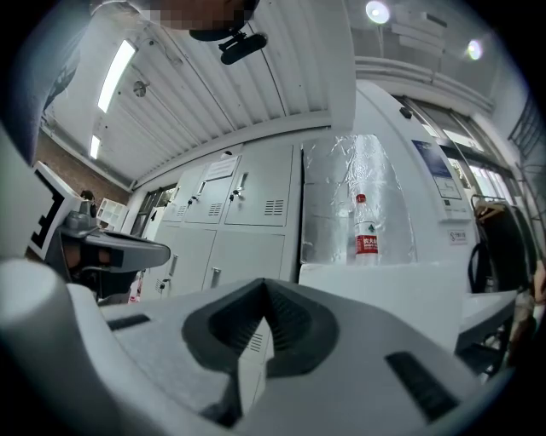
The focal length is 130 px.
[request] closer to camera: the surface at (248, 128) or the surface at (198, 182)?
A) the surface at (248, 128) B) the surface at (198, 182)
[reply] B
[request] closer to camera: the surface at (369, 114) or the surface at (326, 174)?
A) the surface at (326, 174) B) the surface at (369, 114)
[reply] A
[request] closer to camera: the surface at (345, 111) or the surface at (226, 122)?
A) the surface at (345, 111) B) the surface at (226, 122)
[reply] A
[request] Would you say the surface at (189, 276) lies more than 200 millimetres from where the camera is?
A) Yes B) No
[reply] A
